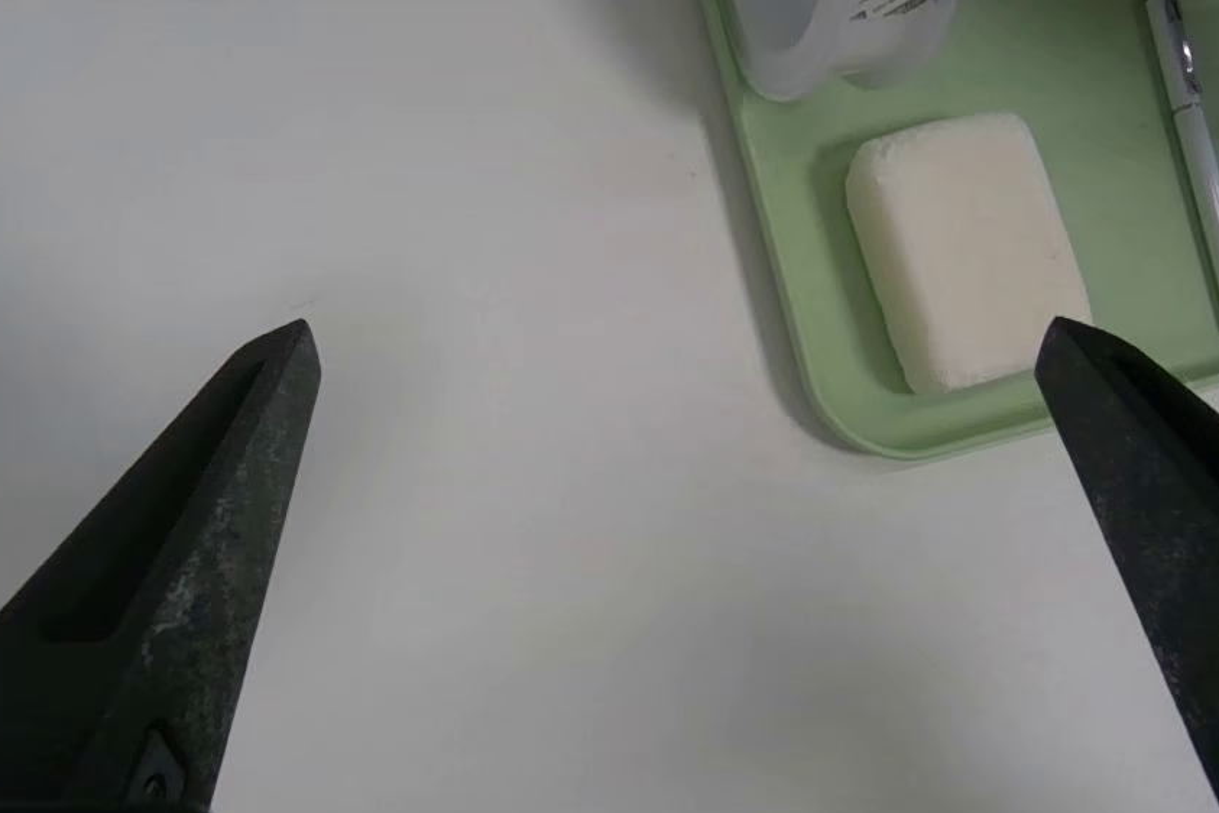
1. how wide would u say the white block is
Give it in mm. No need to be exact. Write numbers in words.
sixty-four millimetres
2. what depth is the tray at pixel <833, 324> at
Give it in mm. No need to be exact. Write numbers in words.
three hundred thirteen millimetres
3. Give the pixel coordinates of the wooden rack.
not found
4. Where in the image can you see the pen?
<1203, 167>
